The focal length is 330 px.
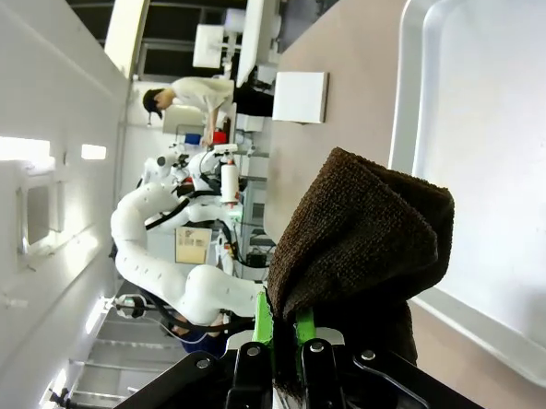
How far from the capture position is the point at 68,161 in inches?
128.56

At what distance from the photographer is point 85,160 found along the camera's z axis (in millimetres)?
3783

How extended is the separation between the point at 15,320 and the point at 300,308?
2.964 m

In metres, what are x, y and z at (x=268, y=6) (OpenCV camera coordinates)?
(-0.024, -1.167, 1.761)

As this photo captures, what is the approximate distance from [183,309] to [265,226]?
1.278 feet

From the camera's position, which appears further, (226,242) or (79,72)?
(79,72)

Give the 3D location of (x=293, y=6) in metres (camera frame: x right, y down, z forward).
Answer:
(0.270, -2.571, 3.871)

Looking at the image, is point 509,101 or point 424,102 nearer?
point 509,101

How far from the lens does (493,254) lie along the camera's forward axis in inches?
9.88

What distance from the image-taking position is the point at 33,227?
97.82 inches

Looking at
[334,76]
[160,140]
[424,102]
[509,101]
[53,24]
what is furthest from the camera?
[160,140]

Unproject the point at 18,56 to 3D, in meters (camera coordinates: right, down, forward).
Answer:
(-1.939, -1.147, 1.872)

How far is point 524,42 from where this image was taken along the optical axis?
0.209 m

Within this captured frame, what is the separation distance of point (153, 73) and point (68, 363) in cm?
508.8

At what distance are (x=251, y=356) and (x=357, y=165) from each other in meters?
0.075

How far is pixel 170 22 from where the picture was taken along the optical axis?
18.676ft

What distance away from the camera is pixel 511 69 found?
0.751ft

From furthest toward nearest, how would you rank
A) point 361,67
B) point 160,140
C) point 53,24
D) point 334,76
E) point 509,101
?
point 160,140 > point 53,24 > point 334,76 > point 361,67 > point 509,101

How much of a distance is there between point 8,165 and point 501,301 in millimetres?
2859

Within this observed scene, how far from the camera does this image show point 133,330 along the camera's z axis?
14.710ft

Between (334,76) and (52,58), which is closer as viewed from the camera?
(334,76)

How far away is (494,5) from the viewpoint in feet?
0.770

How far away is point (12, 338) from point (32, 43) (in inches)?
94.08
